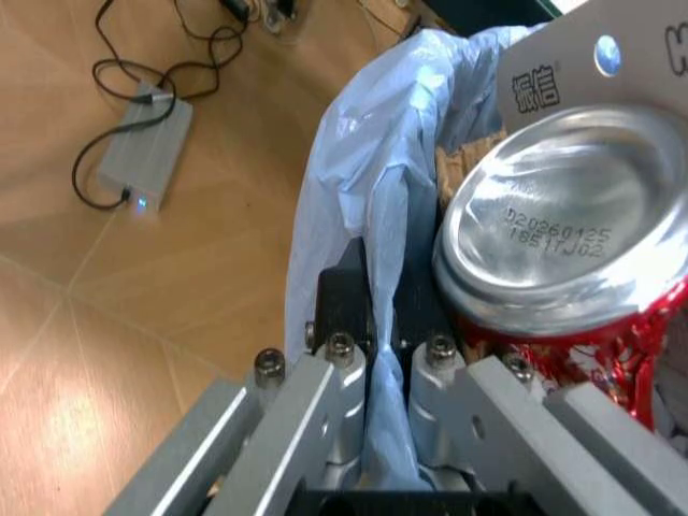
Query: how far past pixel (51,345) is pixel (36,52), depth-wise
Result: 189 mm
